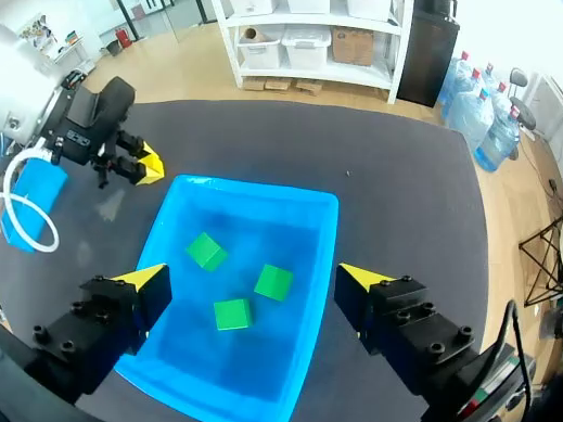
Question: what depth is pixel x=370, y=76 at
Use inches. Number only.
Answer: 47.8

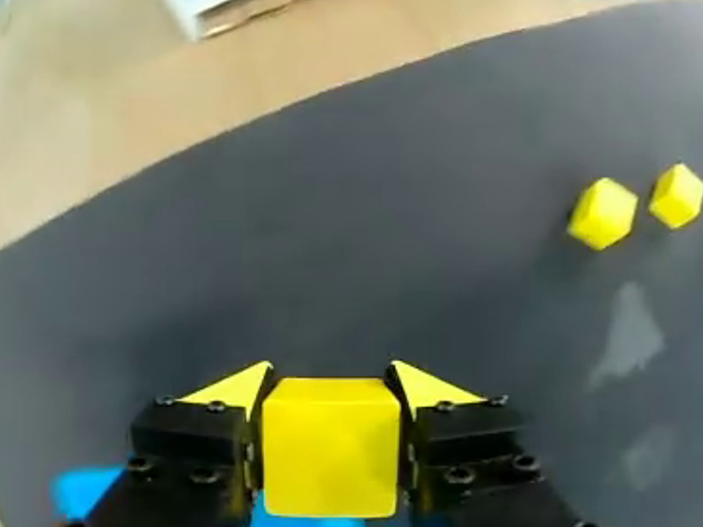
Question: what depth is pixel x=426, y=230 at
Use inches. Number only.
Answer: 10.0

